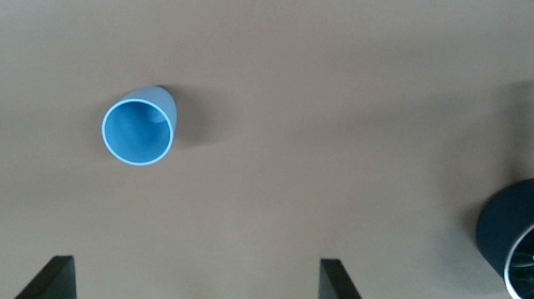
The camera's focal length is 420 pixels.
Q1. What left-right and up-down translation of the end effector aligns it with the cup seen at (x=138, y=126), leaving depth alone? [cm]
A1. left 10.0, then up 0.7

Q2. How far does the arm still need to advance before the fingertips are even with the cup seen at (x=138, y=126)? [cm] Just the number.
A2. 36.7

